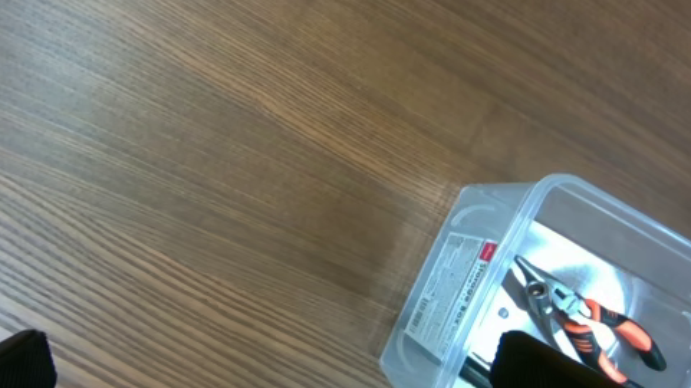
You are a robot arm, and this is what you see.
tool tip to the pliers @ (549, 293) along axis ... 238 millimeters
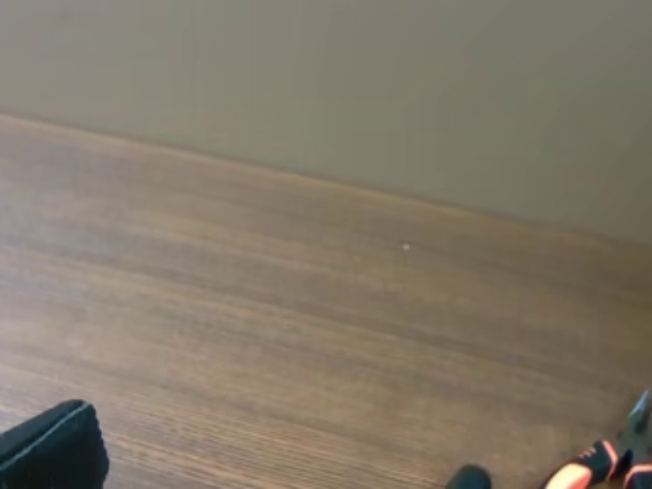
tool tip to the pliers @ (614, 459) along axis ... 178 millimeters
